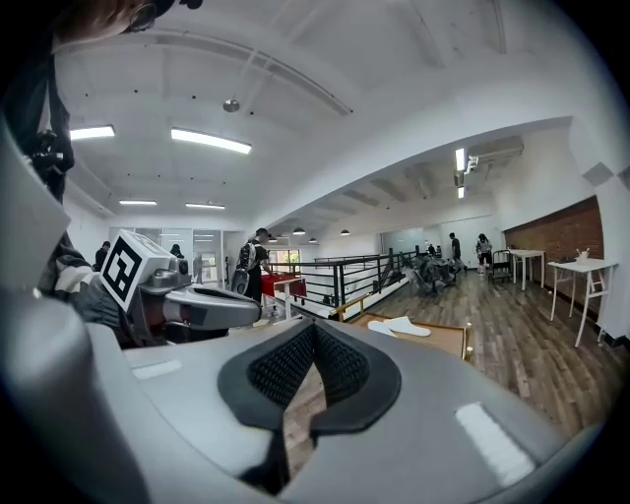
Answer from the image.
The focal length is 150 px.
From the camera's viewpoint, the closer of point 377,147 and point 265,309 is point 377,147.
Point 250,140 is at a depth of 2.67 metres.
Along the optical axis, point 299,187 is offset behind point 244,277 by 0.97 metres.
